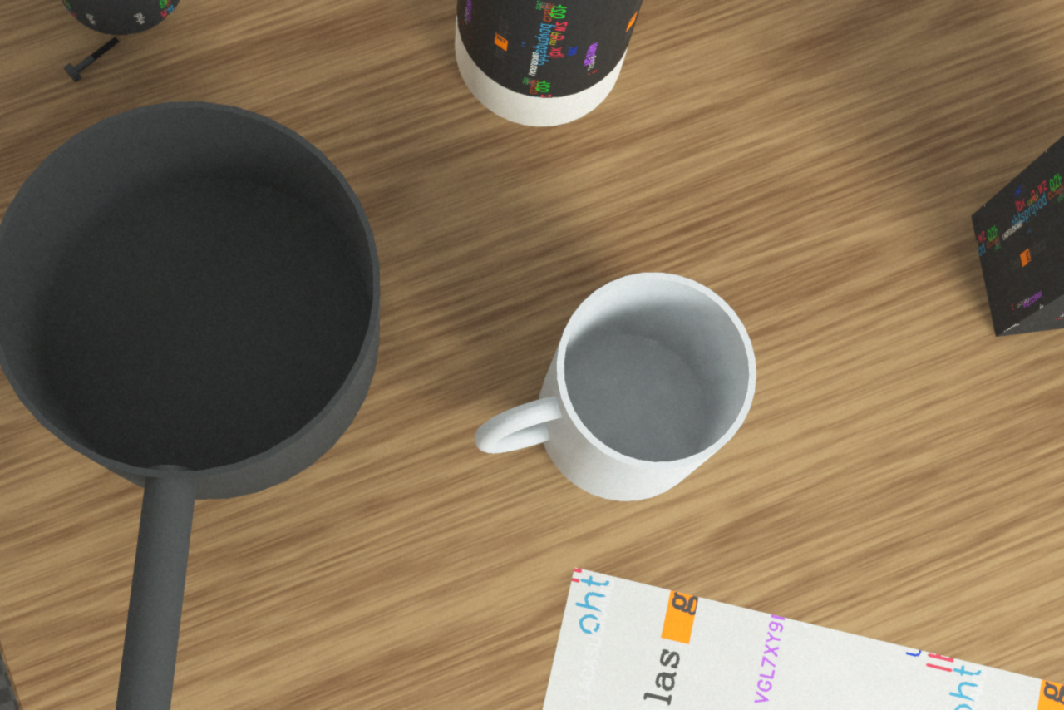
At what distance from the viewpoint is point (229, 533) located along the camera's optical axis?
770 mm

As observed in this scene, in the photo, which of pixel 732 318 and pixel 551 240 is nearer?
pixel 732 318

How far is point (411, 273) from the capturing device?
80.3 cm

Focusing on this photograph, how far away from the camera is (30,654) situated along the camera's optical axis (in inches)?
29.59

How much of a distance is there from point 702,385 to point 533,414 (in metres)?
0.13

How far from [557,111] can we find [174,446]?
0.25m

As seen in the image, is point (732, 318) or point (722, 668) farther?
point (722, 668)

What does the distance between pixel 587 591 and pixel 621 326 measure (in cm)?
13.0

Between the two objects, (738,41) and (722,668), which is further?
(738,41)

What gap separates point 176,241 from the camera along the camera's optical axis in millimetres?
794

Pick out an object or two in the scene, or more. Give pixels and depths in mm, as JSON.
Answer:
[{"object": "pot", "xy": [187, 325], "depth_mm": 786}, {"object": "bolt", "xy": [89, 60], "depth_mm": 808}]

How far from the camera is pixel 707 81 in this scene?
0.84 metres

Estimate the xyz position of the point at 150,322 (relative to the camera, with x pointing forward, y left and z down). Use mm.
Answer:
(785, 187, -16)

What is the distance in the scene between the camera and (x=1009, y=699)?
779 millimetres

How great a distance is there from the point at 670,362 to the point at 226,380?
0.720ft

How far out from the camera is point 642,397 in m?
0.79

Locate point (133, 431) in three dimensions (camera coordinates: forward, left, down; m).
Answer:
(0.773, 0.193, 0.037)

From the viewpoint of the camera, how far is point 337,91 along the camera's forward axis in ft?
2.69
